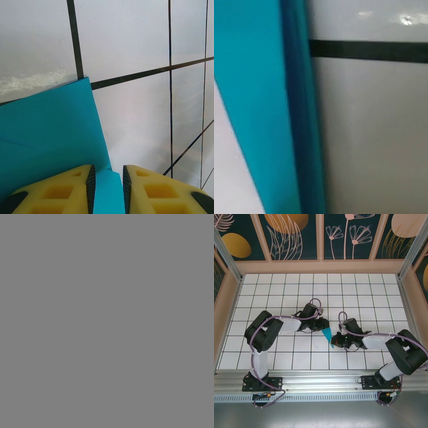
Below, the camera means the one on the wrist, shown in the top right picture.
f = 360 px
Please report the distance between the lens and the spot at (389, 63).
0.078 meters.
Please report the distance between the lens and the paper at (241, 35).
0.091 meters.
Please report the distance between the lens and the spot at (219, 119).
0.114 meters.
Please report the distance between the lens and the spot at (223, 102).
0.102 meters.
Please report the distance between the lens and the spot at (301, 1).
0.082 meters.
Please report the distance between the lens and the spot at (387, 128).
0.081 meters.
